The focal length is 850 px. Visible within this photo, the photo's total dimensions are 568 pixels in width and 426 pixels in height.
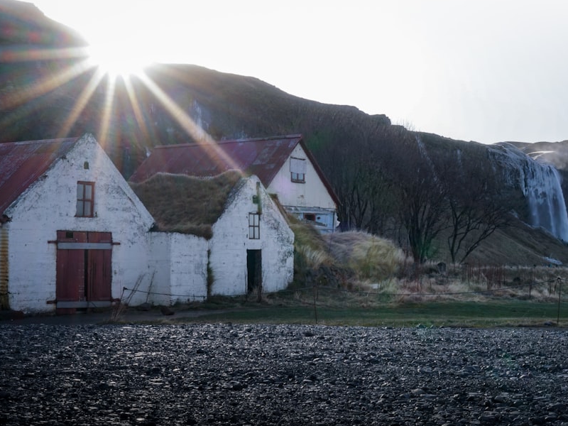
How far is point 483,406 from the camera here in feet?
32.4

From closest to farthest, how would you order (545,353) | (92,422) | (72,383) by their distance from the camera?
(92,422)
(72,383)
(545,353)

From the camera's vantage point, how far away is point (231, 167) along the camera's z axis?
44.2m

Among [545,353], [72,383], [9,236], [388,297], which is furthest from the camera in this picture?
[388,297]

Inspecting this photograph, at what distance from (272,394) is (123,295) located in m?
17.2

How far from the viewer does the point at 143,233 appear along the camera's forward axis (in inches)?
1089

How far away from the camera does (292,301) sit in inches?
1181

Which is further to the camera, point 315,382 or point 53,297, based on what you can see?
point 53,297

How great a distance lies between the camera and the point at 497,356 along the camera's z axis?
14069 mm

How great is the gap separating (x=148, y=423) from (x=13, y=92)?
75173 millimetres

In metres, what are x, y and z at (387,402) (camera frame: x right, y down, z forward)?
(1.20, 2.20, 9.94)

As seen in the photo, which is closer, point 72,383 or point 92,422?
point 92,422

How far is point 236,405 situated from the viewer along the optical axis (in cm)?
962

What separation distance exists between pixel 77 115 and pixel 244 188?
171 feet

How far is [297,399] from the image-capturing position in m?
10.1

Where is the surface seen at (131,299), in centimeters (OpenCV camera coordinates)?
(-479, 273, 2700)

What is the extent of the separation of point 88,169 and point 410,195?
111 ft

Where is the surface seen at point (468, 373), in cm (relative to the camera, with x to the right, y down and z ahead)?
(265, 229, 1220)

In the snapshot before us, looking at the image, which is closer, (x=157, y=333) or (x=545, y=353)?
(x=545, y=353)

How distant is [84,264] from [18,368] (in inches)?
555

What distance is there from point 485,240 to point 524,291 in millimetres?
42568

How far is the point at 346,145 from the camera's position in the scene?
59.2 metres

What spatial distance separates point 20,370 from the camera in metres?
11.7
